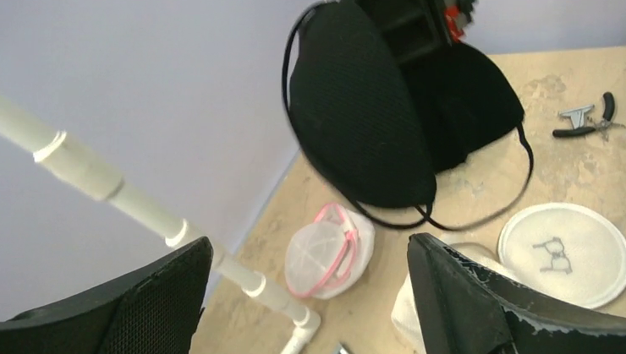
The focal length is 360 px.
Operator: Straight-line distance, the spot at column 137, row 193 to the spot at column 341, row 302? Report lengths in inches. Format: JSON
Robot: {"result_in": 15.3}
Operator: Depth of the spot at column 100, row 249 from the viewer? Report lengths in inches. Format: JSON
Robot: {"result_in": 26.3}
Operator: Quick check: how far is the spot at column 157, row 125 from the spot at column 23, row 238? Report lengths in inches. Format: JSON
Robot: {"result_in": 11.0}
